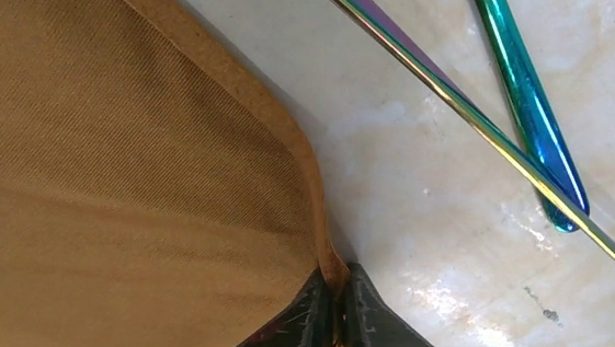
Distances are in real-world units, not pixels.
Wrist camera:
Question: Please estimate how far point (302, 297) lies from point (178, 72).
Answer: 2.3 inches.

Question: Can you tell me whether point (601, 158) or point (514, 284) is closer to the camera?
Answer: Point (601, 158).

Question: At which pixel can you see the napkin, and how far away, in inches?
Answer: (50, 138), 4.9 inches

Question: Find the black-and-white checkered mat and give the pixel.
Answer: Not in this picture.

